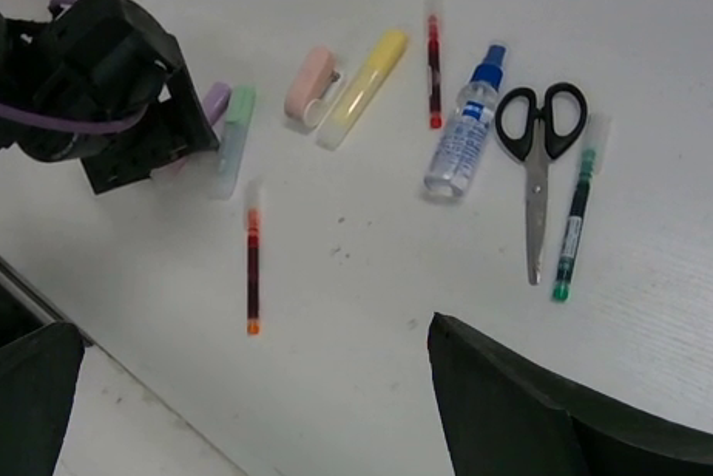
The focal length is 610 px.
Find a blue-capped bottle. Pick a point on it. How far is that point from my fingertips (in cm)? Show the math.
Where the fingertips would meet: pixel (253, 331), depth ~ 14.9 cm
Blue-capped bottle: pixel (451, 170), depth ~ 44.5 cm
Forward = object depth - fingertip depth = 44.5 - 14.9 = 29.6 cm
Right of the fingertips ~ 13.4 cm
Down from the fingertips ~ -7.9 cm
Total distance = sqrt(forward**2 + right**2 + down**2) = sqrt(29.6**2 + 13.4**2 + (-7.9)**2) = 33.4 cm
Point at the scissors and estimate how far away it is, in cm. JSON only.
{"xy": [540, 144], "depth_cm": 44.8}
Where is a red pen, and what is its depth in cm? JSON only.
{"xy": [434, 16], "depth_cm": 53.5}
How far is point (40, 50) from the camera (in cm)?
38.0
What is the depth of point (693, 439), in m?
0.076
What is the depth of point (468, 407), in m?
0.121
